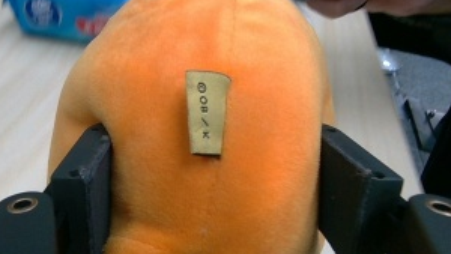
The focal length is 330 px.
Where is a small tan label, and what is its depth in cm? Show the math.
Pixel: (206, 113)
Edges: (208, 72), (208, 154)
Size in the image = 154 - 72 = 82 px
Physical size ≈ 1.9 cm
Distance from the camera = focal length * physical size / size in the image = 330 * 1.9 / 82 = 7.6 cm
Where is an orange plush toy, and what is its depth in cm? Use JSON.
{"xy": [193, 136], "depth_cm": 7.4}
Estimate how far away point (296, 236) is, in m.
0.075
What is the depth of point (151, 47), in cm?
8.2
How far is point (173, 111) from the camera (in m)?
0.077
